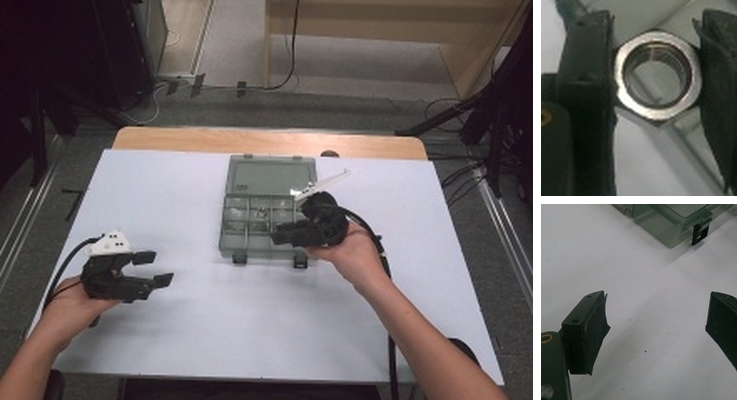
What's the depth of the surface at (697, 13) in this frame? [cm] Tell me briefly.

It's roughly 20.1 cm from the lens.

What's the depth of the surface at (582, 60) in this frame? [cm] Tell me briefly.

It's roughly 8.6 cm from the lens.

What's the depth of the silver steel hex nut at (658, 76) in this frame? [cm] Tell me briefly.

It's roughly 19.5 cm from the lens.

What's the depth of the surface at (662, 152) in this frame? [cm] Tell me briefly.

It's roughly 18.6 cm from the lens.

